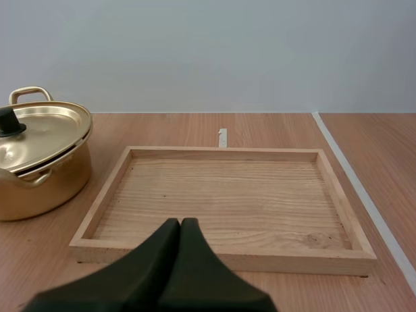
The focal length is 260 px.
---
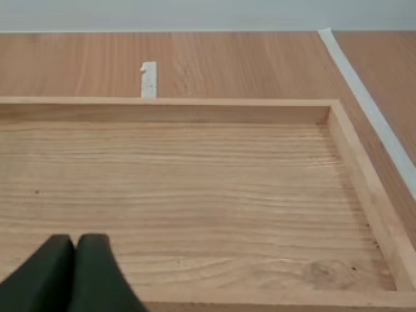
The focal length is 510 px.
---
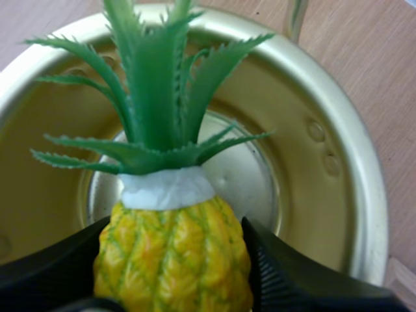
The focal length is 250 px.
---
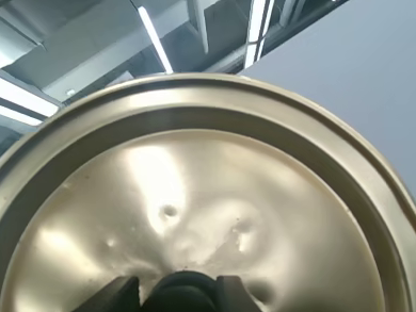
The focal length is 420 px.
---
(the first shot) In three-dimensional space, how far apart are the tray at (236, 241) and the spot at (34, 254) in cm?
19.4

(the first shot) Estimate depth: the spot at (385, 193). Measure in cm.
29.9

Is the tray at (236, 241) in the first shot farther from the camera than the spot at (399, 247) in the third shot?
Yes

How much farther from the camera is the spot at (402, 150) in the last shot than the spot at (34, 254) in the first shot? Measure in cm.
14.8

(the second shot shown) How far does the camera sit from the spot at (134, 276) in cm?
25.0

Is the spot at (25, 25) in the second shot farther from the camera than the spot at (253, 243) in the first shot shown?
Yes

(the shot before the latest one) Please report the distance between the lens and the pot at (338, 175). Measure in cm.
9.7

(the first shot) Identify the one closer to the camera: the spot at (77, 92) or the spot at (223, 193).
spot at (223, 193)

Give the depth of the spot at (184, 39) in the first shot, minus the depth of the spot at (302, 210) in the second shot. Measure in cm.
11.7

